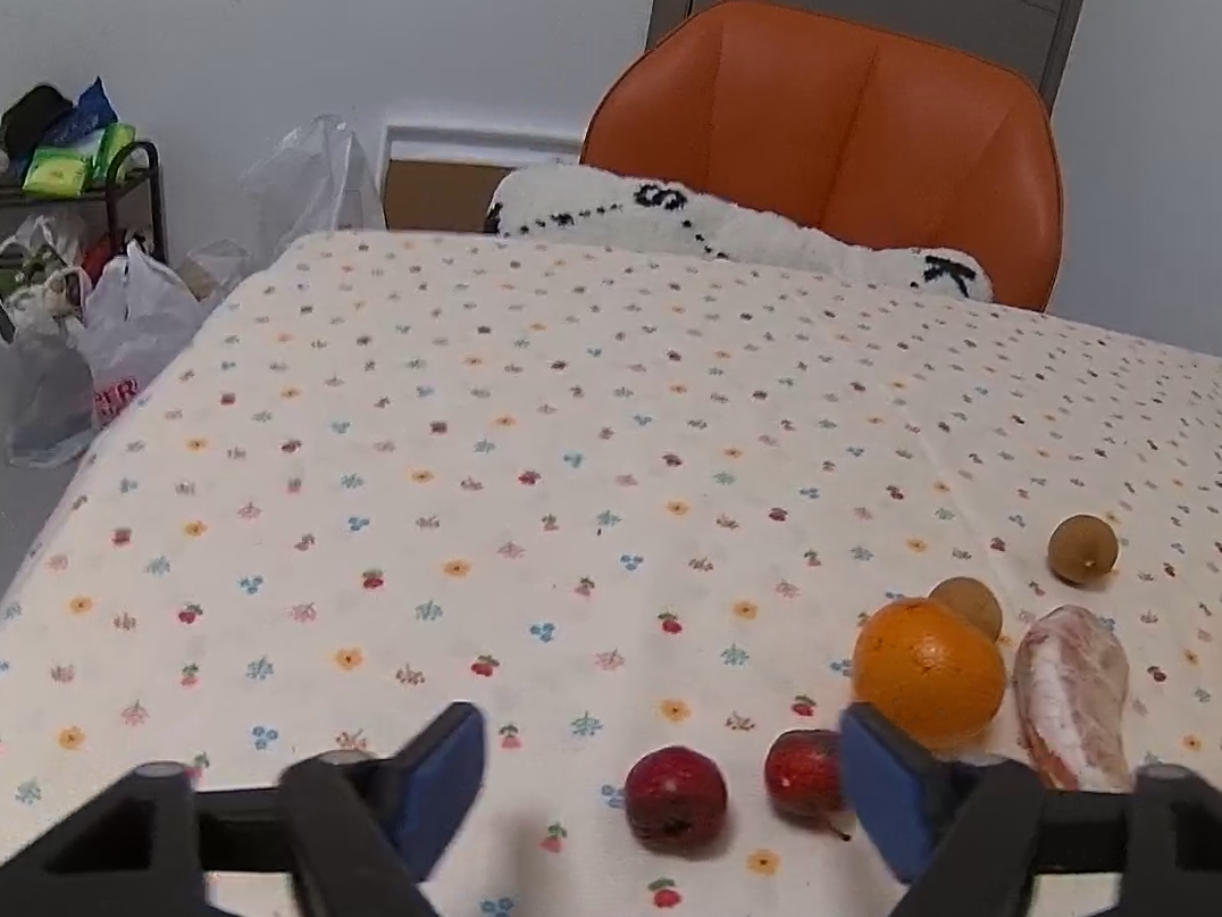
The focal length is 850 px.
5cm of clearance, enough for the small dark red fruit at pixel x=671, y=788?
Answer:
yes
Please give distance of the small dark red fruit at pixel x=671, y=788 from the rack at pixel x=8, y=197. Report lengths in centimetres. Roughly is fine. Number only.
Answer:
184
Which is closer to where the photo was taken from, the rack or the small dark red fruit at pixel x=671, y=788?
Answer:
small dark red fruit
